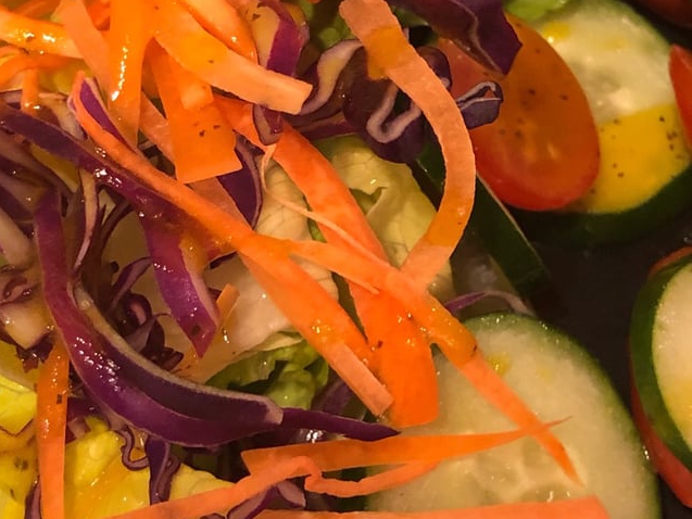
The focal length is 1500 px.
Could you estimate how much farther the cherry tomato half near [533, 126] is from the camera than the purple cabbage near [130, 368], in cm? Tell me briefly. Answer: Around 4.4 cm, I think.
From where this photo was taken, how far away is the spot at [596, 115], in cm? Answer in a sentence. Answer: The depth is 23.9 cm.
Say how far the purple cabbage near [130, 368] is from the cherry tomato half near [533, 126]. In cm, please. Tell me briefly. Answer: Somewhere around 7.8 cm.
Estimate the camera's range to the spot at [611, 440]. In cm, please. Answer in a sentence. Answer: The spot at [611, 440] sits about 21.0 cm away.
